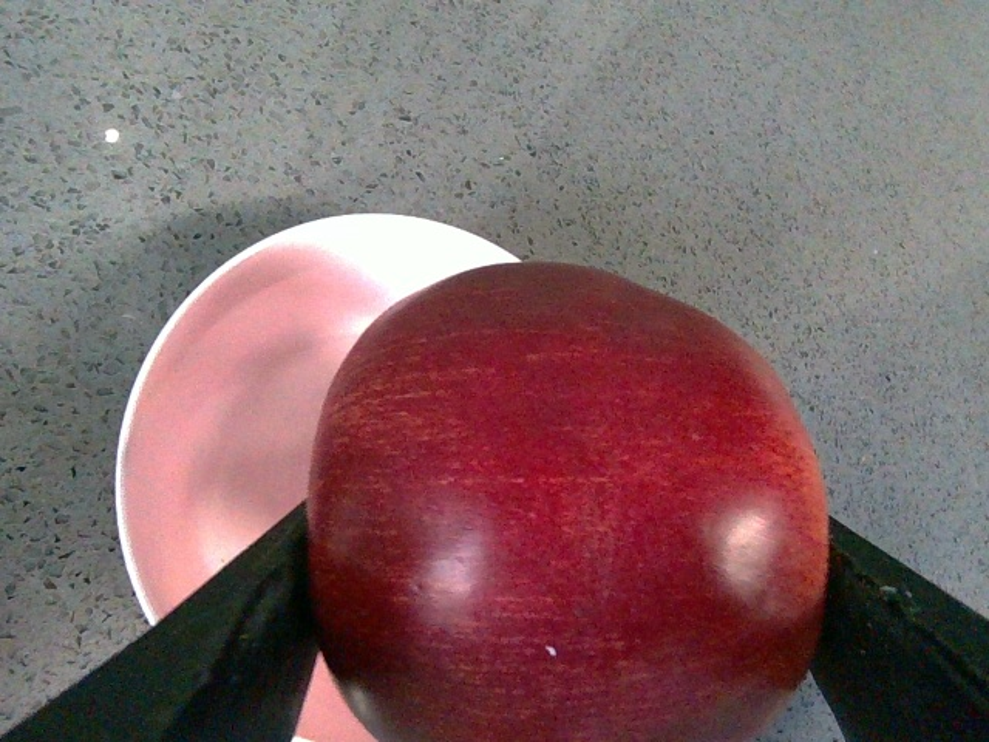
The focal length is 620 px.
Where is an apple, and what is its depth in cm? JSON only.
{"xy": [564, 464], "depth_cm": 6.9}
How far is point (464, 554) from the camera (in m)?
0.068
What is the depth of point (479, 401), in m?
0.072
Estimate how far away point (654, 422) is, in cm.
7.1
